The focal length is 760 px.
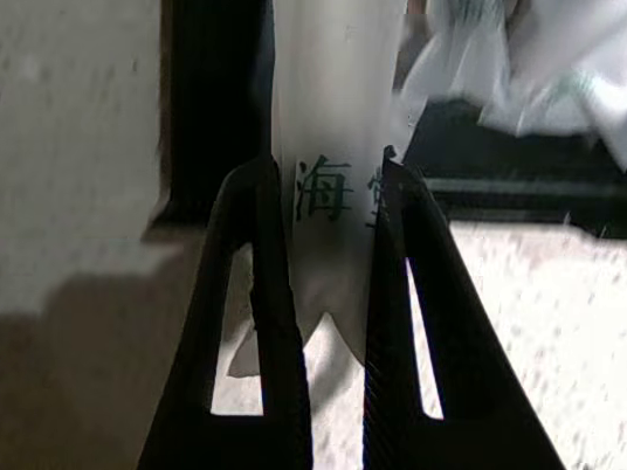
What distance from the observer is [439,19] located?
9.26 inches

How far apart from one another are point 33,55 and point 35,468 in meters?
0.15

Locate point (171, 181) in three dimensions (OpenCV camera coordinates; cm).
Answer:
(-4.5, -1.7, 23.7)

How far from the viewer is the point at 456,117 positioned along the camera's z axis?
0.26 metres

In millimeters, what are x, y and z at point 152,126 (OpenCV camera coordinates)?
(-55, -37, 253)

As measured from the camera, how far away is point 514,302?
0.922 ft

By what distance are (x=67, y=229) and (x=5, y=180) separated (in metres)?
0.03

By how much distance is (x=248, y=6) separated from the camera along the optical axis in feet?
0.80

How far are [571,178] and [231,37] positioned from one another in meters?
0.13

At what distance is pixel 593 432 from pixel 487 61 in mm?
149

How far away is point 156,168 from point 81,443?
0.345 ft

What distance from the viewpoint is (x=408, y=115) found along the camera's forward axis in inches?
10.05

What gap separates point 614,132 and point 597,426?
0.11 m

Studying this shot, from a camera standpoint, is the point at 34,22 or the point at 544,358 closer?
the point at 34,22

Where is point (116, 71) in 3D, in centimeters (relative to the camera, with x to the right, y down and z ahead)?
(-6.6, -5.5, 24.8)

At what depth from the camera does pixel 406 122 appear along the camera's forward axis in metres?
0.26

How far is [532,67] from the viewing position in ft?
0.78

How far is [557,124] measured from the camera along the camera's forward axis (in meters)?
0.26

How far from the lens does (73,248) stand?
25.9cm
